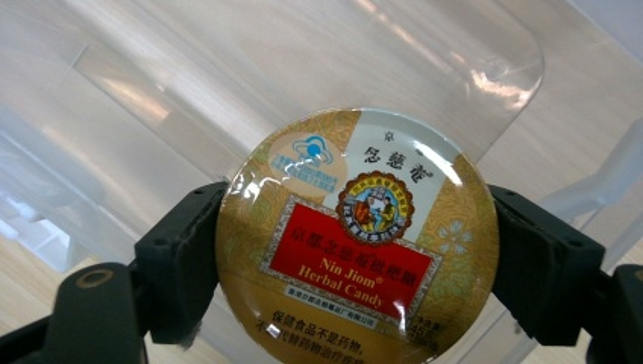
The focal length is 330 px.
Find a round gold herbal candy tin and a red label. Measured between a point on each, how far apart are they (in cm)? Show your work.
Round gold herbal candy tin: at (358, 225), depth ~ 6.8 cm
Red label: at (373, 275), depth ~ 6.9 cm
Gap across the image ~ 1.1 cm
Depth gap = 6.9 - 6.8 = 0.1 cm
Distance = sqrt(gap across the image**2 + depth gap**2) = sqrt(1.1**2 + 0.1**2) = 1.1 cm
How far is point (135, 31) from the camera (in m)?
0.184
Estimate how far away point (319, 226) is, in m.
0.068
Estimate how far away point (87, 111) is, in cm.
19.0
